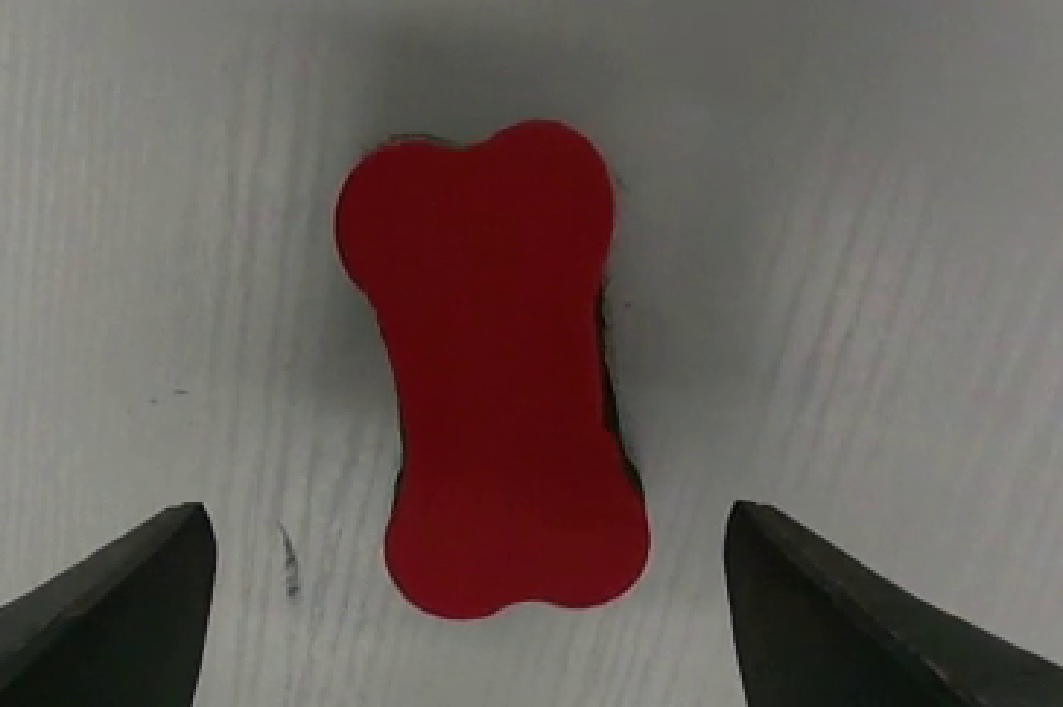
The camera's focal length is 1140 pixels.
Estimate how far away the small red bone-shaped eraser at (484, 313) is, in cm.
17.3
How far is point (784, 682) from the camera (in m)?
0.121
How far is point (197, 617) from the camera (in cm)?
14.3
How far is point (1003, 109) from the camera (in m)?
0.169
